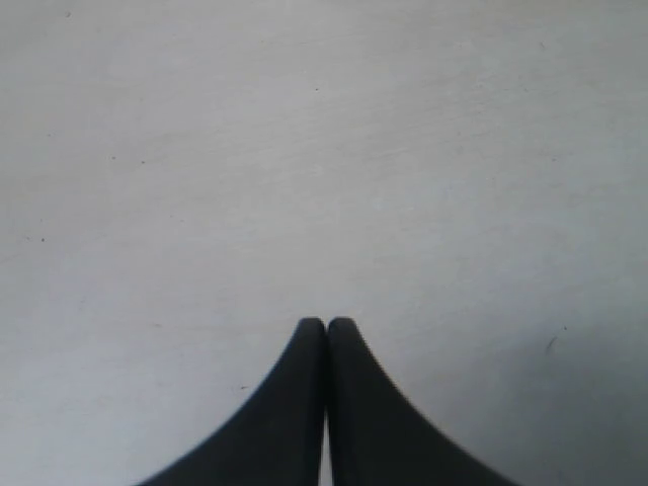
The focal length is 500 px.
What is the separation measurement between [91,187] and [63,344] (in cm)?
8.0

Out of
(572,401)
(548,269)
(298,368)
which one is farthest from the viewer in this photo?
(548,269)

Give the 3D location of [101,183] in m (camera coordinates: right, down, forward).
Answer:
(-0.114, -0.019, 0.258)

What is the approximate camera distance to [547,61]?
0.284m

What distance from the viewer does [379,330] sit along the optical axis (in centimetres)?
21.9

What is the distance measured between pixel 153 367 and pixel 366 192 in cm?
12.7

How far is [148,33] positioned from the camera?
30.5 cm

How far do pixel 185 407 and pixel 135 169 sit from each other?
0.124m

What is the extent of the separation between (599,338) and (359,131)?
0.149 meters

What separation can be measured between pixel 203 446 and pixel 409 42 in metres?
0.274

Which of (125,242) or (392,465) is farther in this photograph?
(125,242)

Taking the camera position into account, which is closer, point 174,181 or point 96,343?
point 96,343

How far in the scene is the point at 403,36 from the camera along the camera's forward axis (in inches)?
11.72

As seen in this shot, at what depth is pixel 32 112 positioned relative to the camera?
0.921 feet

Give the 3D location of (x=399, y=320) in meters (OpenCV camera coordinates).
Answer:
(0.034, 0.044, 0.221)

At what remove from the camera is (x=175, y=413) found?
0.679ft

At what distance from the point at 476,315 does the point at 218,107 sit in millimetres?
174

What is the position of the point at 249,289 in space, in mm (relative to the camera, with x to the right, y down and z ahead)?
(-34, 32, 230)

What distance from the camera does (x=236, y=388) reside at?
0.210 metres

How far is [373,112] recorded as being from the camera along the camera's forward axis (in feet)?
0.895

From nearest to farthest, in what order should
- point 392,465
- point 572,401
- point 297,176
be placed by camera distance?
point 392,465
point 572,401
point 297,176

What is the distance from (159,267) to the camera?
23.6 centimetres

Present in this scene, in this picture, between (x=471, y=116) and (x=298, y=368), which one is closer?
(x=298, y=368)
